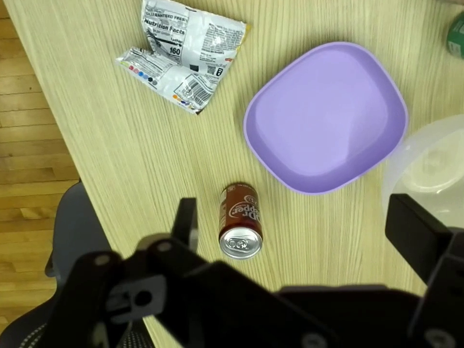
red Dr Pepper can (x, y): x=240, y=220
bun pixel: can't see any bun
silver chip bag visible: YES
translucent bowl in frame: YES
